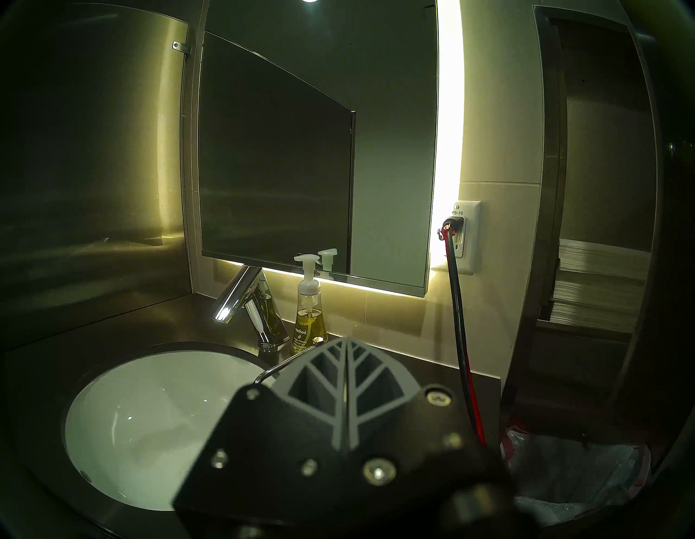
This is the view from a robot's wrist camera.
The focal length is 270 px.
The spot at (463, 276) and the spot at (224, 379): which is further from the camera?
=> The spot at (224, 379).
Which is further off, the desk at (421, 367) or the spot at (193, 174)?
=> The spot at (193, 174).
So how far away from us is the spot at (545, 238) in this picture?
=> 0.368 m.
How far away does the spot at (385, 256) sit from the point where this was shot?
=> 0.448 m.
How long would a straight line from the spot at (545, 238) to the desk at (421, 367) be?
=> 0.306 m.
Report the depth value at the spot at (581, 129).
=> 0.310 m.
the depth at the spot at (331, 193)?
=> 0.475 m.
